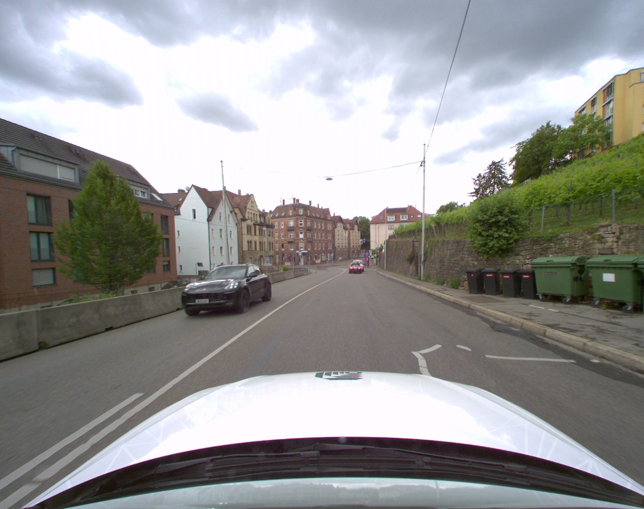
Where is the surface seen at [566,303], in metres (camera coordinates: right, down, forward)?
(7.44, 1.47, 8.35)

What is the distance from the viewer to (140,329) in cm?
775

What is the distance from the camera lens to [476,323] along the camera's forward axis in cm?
723

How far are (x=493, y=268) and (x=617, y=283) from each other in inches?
164

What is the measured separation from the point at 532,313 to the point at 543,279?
2.33m

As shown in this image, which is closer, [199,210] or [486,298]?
[486,298]

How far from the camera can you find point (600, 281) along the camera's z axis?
744 centimetres

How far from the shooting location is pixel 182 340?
6.15m

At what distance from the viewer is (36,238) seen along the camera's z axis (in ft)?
74.7

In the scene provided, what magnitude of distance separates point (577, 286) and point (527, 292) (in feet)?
5.18

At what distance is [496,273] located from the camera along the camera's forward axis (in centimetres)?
1090

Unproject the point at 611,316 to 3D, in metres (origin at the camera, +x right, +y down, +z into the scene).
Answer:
(7.05, 1.48, 6.62)

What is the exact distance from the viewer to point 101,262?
13276 millimetres

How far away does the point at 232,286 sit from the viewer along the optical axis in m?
9.44

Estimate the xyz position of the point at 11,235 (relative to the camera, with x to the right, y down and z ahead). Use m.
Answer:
(-21.50, -1.24, 20.95)

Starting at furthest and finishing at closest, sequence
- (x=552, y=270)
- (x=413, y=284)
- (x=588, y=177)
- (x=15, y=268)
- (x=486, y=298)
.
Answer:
(x=15, y=268) > (x=413, y=284) > (x=588, y=177) > (x=486, y=298) > (x=552, y=270)

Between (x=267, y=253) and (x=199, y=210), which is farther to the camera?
(x=267, y=253)

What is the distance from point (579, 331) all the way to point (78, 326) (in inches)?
434

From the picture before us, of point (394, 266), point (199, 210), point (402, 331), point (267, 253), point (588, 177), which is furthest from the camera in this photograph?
point (267, 253)

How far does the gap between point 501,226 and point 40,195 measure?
103ft

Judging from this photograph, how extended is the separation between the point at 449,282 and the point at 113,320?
13906 millimetres

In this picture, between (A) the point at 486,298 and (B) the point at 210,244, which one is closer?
(A) the point at 486,298

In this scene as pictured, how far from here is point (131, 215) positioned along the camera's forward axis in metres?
14.2
